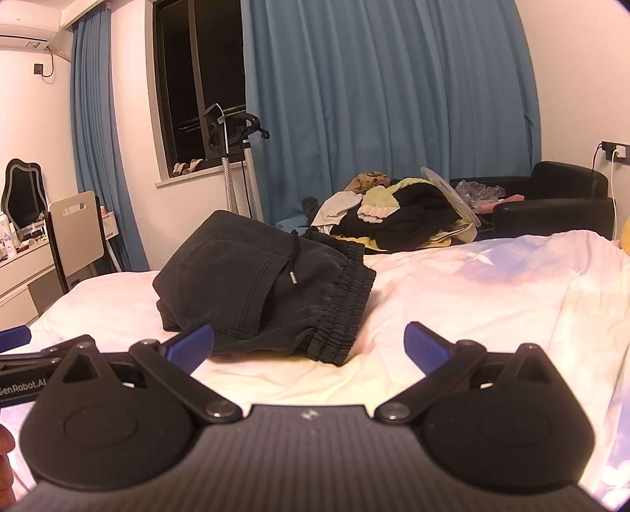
### distance camera the surface at x=269, y=108
[mm] Tell me briefly.
Estimated at 1399 mm.

### What depth does the camera see the shorts near x=264, y=288 at? [mm] Answer in a sentence.
The camera is 397 mm from the shorts near x=264, y=288.

### How far off is the shorts near x=264, y=288 from the black armchair near x=551, y=201? [mm] Tell me briefly.
1058 mm or so.

